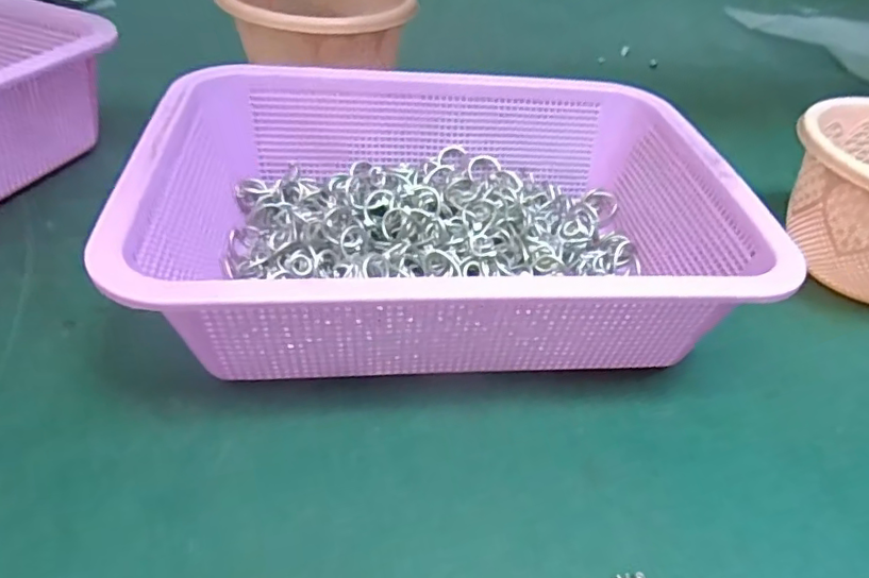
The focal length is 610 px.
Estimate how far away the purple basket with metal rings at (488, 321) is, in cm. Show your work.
Endpoints: (84, 257), (805, 257)
Actual size ≈ 39.8 cm
Size in pixels = 805 - 84 = 721 px
Distance = focal length × actual size / size in pixels = 610 × 39.8 / 721 = 33.7 cm
